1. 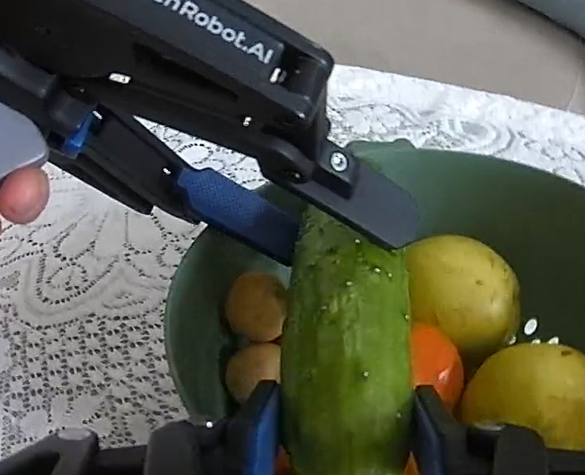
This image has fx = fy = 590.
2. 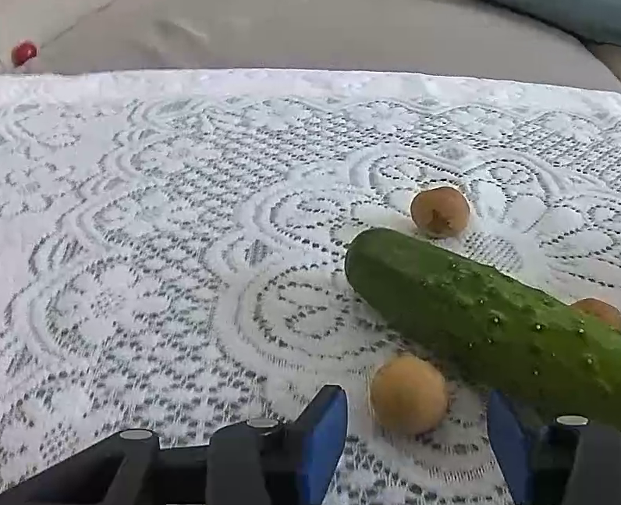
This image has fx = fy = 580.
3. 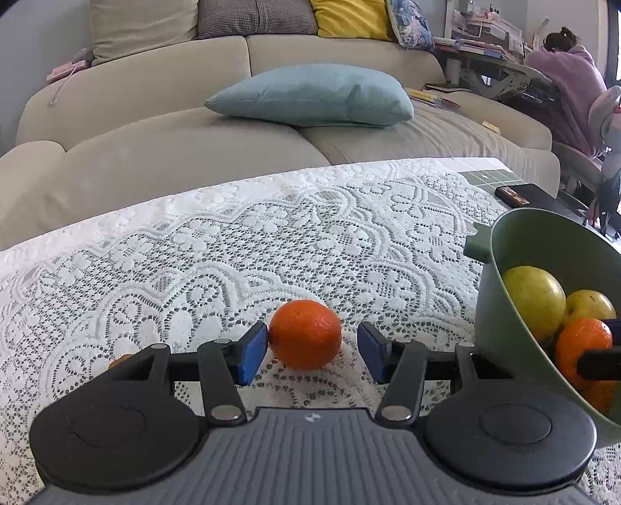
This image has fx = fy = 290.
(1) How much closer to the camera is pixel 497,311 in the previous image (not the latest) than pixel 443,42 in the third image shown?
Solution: 0.885 m
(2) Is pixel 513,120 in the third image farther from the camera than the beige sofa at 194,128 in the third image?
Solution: Yes
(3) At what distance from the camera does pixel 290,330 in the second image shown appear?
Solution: 0.230 m
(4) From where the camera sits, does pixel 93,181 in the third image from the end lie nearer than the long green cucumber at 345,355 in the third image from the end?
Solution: No
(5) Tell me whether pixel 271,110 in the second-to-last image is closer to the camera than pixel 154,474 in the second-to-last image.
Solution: No
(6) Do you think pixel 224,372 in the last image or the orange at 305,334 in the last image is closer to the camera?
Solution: Pixel 224,372 in the last image
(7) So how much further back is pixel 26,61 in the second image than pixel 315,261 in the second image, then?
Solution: 0.357 m
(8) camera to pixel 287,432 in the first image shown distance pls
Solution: 0.132 m
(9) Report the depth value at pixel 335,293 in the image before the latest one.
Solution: 0.250 m
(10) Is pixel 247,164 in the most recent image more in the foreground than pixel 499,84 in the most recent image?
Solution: Yes
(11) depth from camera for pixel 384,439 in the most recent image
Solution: 0.052 m
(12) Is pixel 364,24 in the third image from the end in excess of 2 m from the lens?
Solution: No
